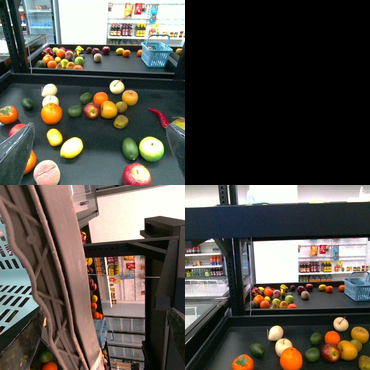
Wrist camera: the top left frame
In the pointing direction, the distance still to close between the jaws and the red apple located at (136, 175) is 19.5 cm.
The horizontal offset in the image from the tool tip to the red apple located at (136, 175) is 13.8 cm right.
